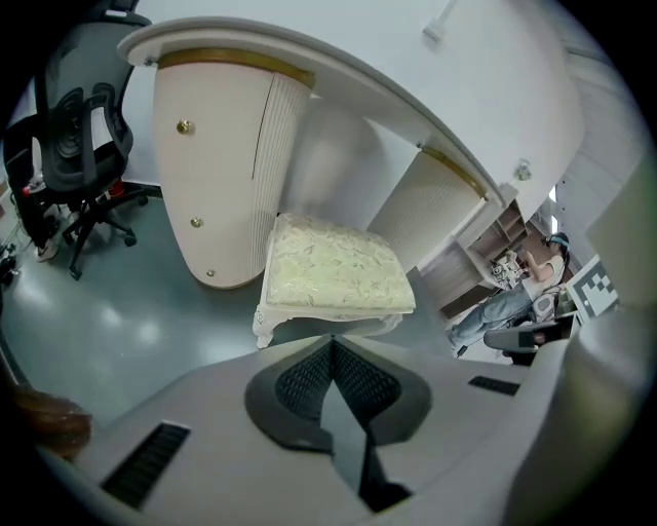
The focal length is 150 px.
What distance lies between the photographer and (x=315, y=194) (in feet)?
2.66

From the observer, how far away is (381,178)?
0.75 metres

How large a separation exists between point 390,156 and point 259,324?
0.88 m

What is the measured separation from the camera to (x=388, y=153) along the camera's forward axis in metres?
0.65

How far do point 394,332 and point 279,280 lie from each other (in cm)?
77.6

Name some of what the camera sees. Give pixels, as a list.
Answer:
- office chair (76,143)

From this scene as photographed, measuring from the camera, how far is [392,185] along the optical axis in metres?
0.79

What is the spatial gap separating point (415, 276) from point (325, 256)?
118.6cm

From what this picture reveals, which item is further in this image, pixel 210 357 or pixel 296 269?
pixel 210 357

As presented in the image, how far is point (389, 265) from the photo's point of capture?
0.37m

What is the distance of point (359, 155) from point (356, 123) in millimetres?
151

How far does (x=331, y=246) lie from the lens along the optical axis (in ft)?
1.06

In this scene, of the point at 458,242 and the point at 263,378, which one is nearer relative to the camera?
the point at 263,378

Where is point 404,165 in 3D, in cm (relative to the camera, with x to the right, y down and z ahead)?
(40.0, -51.0, 70.0)

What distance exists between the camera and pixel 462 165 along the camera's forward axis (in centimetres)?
29.7

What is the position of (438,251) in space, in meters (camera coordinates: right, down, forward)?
(0.977, -0.095, 1.221)

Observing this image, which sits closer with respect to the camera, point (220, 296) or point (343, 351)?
point (343, 351)

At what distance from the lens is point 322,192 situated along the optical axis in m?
0.81
